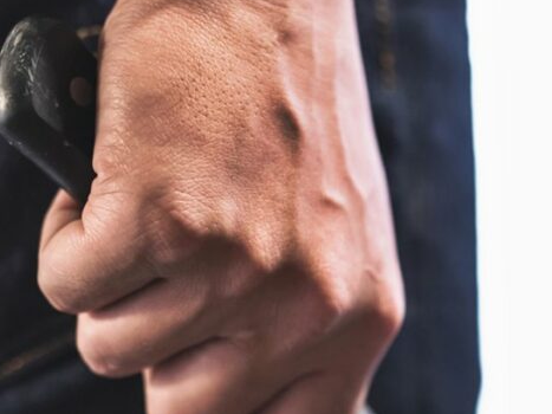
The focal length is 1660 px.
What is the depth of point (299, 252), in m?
0.380
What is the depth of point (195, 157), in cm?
36.8
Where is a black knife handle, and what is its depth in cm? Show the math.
Location: (47, 99)
Edge pixels: (30, 17), (78, 201)
Size in the image = sqrt((78 - 30)**2 + (201 - 17)**2) = 190 px
Real size ~ 4.2 cm
Depth = focal length * real size / size in the image = 1660 * 4.2 / 190 = 36.7 cm
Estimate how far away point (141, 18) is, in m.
0.376
